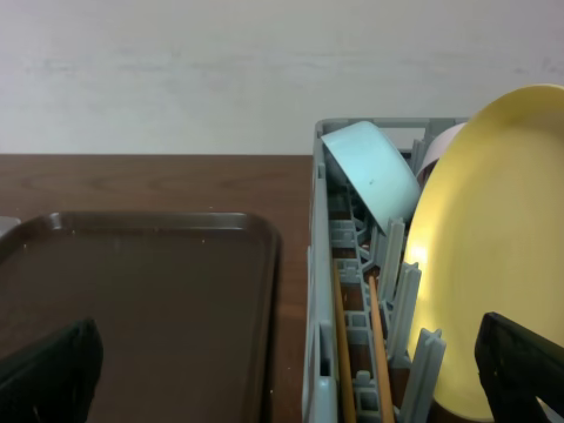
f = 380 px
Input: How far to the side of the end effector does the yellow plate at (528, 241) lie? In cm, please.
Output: The side-to-side move that centers the gripper on the yellow plate at (528, 241) is 13.9 centimetres to the right.
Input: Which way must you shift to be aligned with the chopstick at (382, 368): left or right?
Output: To bring the tool in line with the chopstick at (382, 368), nudge it right.
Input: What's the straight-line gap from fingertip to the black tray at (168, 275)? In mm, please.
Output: Right now, the black tray at (168, 275) is 294 millimetres from the gripper tips.
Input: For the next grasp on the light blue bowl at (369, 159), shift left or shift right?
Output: In this image, the light blue bowl at (369, 159) sits on the gripper's right.
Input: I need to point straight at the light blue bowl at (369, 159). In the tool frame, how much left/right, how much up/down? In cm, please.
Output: The in-plane displacement from the gripper axis to the light blue bowl at (369, 159) amounts to 7.4 centimetres to the right and 2.5 centimetres down.
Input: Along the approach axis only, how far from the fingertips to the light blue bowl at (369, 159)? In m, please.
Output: The remaining forward travel before the fingers are even with the light blue bowl at (369, 159) is 0.244 metres.
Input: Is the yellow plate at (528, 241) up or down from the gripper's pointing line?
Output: In the gripper's own frame, the vertical direction toward the yellow plate at (528, 241) is down.
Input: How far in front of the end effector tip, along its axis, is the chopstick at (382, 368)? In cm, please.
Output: Measured along the approach axis, the fingertips are short of the chopstick at (382, 368) by 11.7 centimetres.
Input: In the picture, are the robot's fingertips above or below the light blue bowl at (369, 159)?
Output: The robot's fingertips appear below the light blue bowl at (369, 159) in the picture.
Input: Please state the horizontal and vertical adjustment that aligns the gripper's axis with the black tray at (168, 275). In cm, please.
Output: To line the gripper up with the black tray at (168, 275) in its own frame, it should move 10.9 centimetres to the left and 13.9 centimetres down.
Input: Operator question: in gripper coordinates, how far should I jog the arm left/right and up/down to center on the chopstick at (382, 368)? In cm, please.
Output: The in-plane displacement from the gripper axis to the chopstick at (382, 368) amounts to 6.8 centimetres to the right and 13.2 centimetres down.
